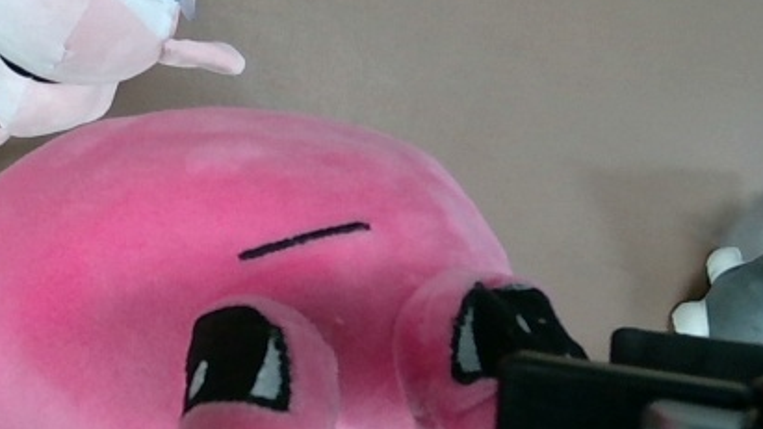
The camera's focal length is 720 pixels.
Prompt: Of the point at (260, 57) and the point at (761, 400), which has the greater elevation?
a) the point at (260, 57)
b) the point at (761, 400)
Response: b)

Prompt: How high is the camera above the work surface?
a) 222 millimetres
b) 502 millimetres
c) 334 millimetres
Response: b)

